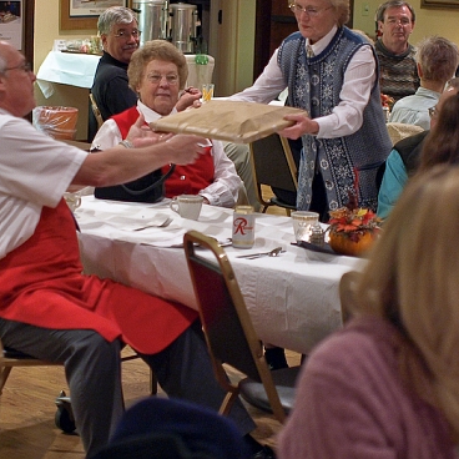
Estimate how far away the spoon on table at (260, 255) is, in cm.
320.3
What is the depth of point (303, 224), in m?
3.342
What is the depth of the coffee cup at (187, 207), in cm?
363.9
